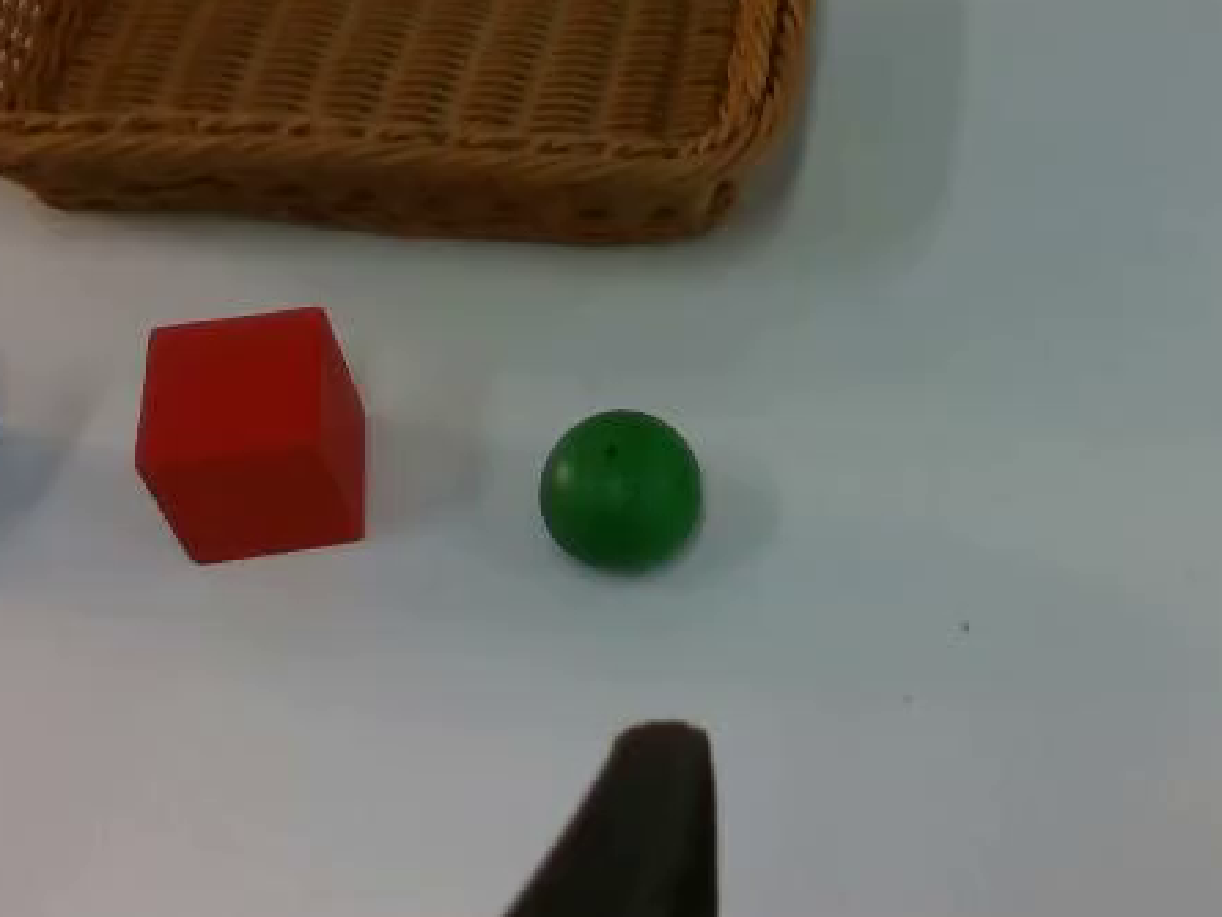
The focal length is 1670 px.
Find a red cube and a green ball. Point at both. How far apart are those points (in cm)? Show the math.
Red cube: pixel (251, 435), depth ≈ 43.4 cm
Green ball: pixel (621, 492), depth ≈ 43.7 cm
Offset in the image plane ≈ 9.7 cm
Depth offset = 43.7 - 43.4 = 0.3 cm
Distance = √(offset in the image plane² + depth offset²) = √(9.7² + 0.3²) = 9.7 cm
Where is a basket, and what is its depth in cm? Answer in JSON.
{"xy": [407, 9], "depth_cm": 60.5}
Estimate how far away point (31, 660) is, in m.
0.455
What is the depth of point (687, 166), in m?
0.472
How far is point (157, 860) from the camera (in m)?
0.415
